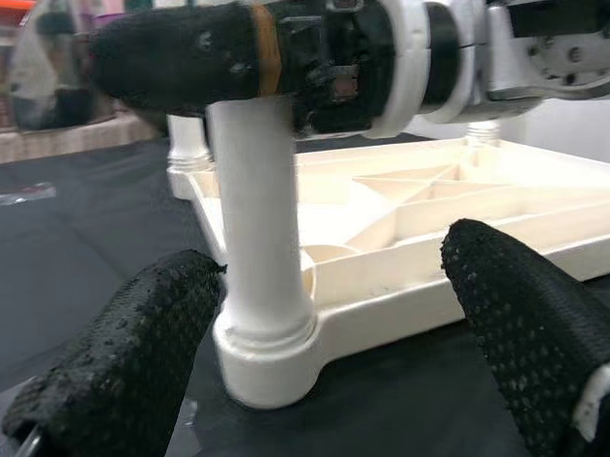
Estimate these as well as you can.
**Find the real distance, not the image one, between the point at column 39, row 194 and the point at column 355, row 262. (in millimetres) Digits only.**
412

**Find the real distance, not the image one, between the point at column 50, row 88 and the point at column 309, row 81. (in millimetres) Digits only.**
948

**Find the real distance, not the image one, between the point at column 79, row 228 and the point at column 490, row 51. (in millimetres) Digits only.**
360

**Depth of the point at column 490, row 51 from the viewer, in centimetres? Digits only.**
14.8

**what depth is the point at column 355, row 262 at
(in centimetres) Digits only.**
21.0

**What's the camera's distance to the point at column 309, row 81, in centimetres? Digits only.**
13.2

